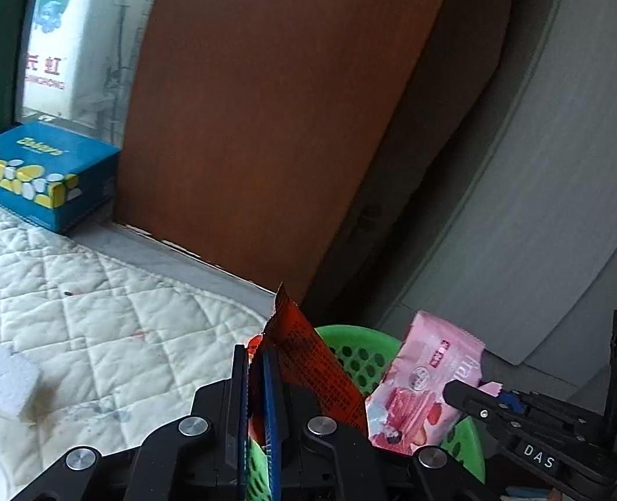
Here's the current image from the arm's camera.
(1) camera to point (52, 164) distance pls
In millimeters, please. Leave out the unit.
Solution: 388
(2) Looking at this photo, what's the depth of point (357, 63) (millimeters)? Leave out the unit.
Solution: 326
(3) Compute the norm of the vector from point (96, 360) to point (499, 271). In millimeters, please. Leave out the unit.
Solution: 682
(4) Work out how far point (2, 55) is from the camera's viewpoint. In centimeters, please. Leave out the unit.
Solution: 44.7
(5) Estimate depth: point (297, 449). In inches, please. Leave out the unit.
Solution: 2.8
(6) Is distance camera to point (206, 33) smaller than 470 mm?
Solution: yes
